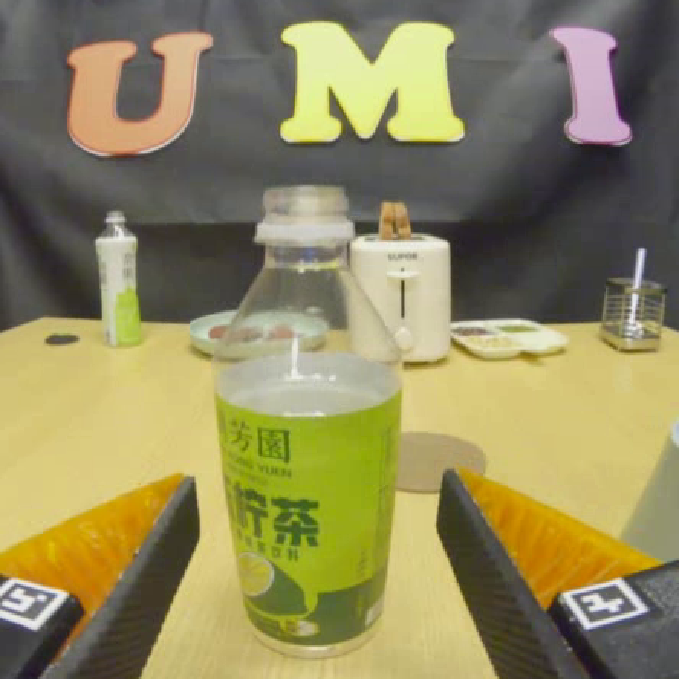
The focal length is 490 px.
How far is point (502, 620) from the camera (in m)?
0.077
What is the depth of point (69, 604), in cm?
6.5
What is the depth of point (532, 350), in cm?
59.0
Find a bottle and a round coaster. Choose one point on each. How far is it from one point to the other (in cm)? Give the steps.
Bottle: at (308, 355), depth: about 14.1 cm
Round coaster: at (430, 450), depth: about 35.8 cm
Gap across the image: about 15.0 cm
Depth gap = 35.8 - 14.1 = 21.7 cm
Total distance = sqrt(gap across the image^2 + depth gap^2) = sqrt(15.0^2 + 21.7^2) = 26.4 cm
